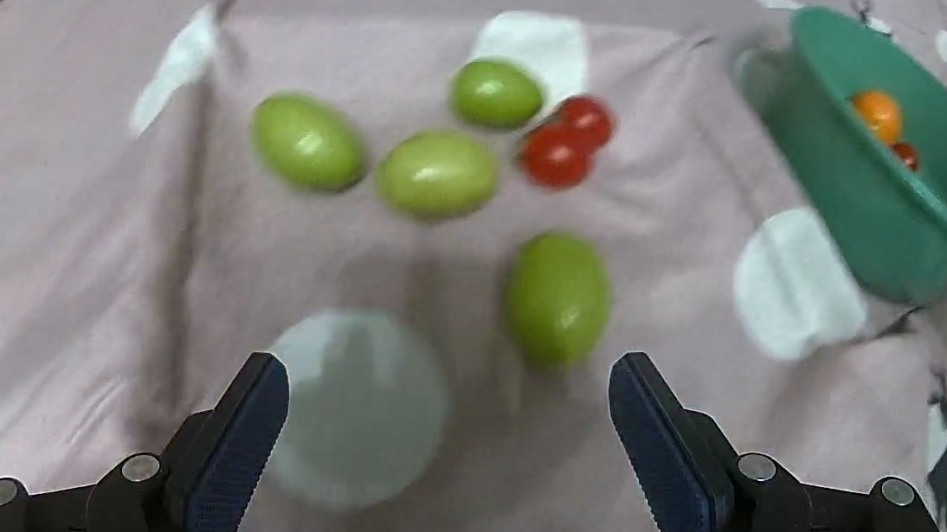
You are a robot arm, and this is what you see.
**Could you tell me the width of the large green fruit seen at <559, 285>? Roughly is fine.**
about 36 mm

